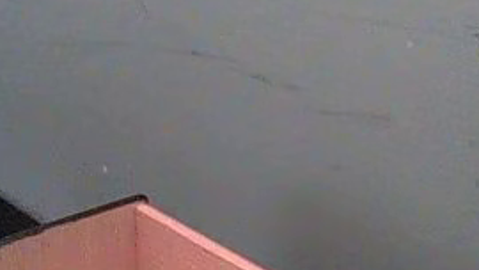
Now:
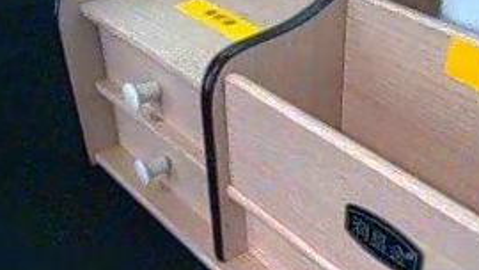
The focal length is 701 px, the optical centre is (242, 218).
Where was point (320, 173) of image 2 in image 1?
out of view
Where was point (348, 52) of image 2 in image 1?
out of view
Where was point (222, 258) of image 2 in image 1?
out of view
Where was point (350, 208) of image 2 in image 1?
out of view
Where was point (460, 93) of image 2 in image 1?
out of view
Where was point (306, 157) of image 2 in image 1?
out of view
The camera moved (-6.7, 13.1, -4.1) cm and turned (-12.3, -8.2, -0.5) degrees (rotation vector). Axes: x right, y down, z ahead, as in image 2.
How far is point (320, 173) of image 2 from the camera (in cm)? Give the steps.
Same point in image 1: out of view, so can't triangulate
Depth by eye ≈ 21.5 cm
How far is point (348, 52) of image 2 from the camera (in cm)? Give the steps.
Same point in image 1: out of view, so can't triangulate
Depth by eye ≈ 26.7 cm
